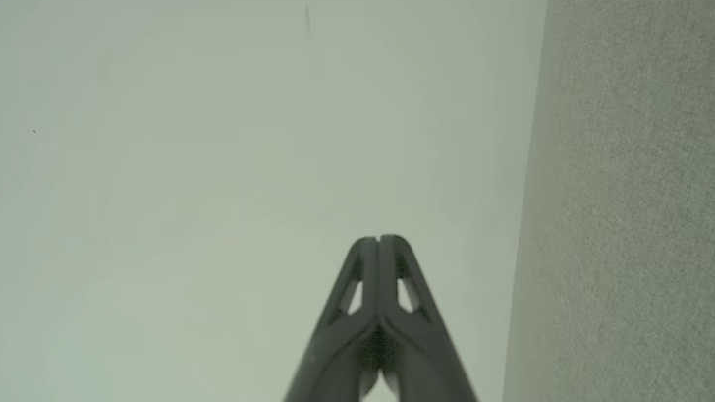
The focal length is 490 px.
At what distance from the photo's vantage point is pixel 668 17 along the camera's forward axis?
0.20 m

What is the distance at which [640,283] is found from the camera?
22.2 cm

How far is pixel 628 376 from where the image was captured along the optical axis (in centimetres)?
23.3

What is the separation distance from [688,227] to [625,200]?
4.9 cm

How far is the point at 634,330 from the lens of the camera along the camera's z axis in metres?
0.23

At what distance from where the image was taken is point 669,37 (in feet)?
0.64

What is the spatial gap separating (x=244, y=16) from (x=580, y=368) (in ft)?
1.48

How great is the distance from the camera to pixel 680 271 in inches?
7.56

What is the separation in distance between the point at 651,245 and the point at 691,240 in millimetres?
27

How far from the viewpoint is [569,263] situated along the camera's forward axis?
309 millimetres

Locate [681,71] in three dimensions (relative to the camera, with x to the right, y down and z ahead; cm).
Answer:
(12.9, -5.2, 18.9)

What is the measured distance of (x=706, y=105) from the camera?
0.17m

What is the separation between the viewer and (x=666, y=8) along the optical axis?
198mm

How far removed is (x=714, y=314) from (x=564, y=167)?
154 mm

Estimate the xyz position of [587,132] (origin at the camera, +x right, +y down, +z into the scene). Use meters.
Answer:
(0.133, -0.039, 0.276)

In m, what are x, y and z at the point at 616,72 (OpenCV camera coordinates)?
(0.129, -0.064, 0.239)
